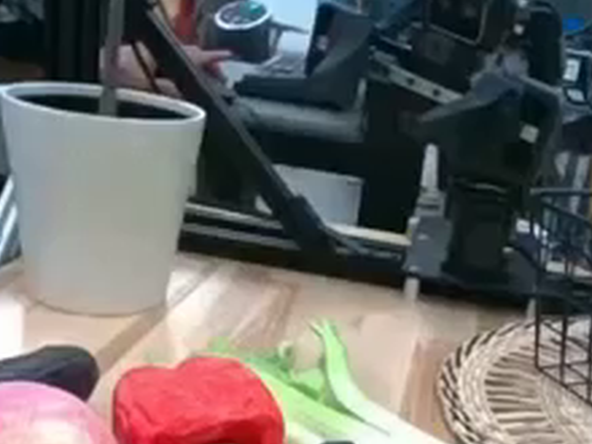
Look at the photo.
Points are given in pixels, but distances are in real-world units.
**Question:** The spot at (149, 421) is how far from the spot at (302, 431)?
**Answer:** approx 0.091 m

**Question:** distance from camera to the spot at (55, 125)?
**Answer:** Maybe 0.586 m.

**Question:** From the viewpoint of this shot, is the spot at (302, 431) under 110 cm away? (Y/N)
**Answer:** Y

